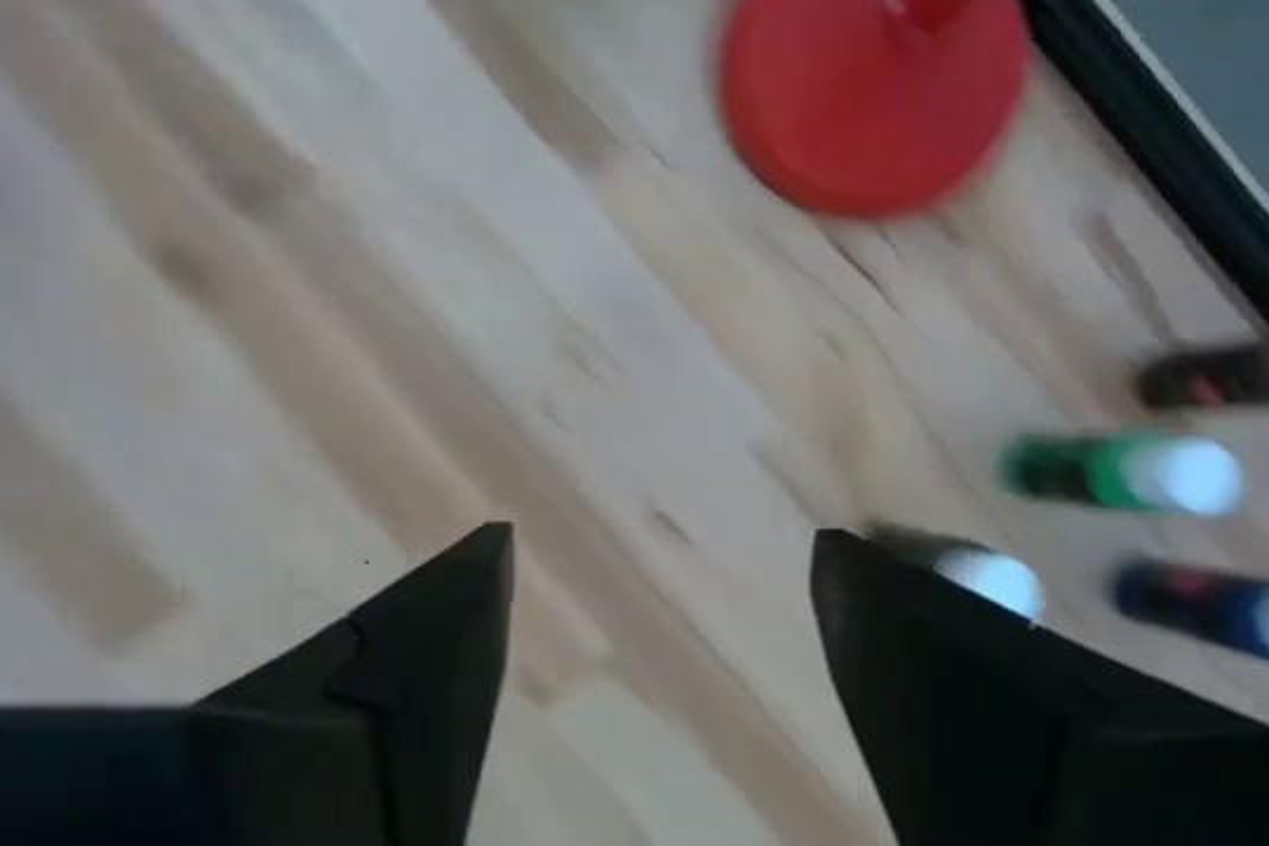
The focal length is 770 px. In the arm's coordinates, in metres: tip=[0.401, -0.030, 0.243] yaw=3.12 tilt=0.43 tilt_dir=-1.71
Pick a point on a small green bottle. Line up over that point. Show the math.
Small green bottle: pixel (1140, 471)
Where the gripper would land: (593, 503)
Error right in the image ≈ 0.210 m
Error up in the image ≈ 0.015 m
Image right, in the arm's axes = (cos(yaw), sin(yaw)) = (cos(3.12), sin(3.12)) = (-1.000, 0.022)
Image up, in the arm's axes = (-sin(yaw), cos(yaw)) = (-0.022, -1.000)
Move = error right × image right + error up × image up = 0.210 × (-1.000, 0.022) + 0.015 × (-0.022, -1.000) = (-0.210, -0.010) m
Goal = tip + move = (0.401, -0.030) + (-0.210, -0.010) = (0.191, -0.040) m
Distance to move = √((-0.210)² + (-0.010)²) = 0.210 m
Lined up before the move (within 0.02 m)? 0.210 ≥ 0.02, so no
